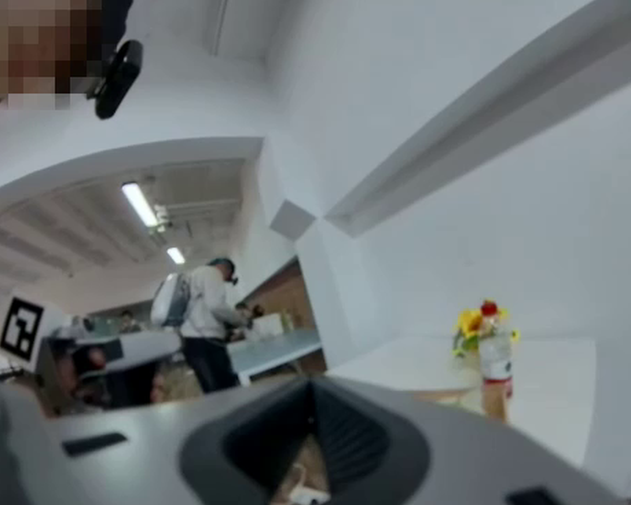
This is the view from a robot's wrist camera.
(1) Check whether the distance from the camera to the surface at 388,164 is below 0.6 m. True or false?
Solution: False
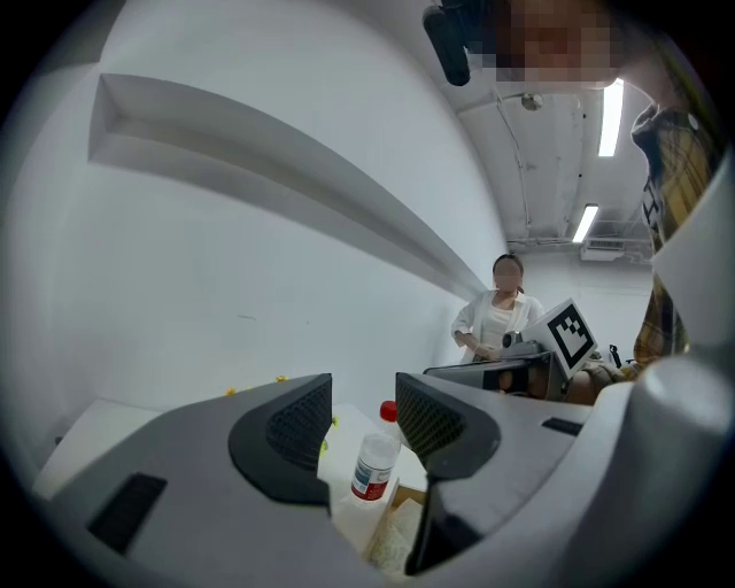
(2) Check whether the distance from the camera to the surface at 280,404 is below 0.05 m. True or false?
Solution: False
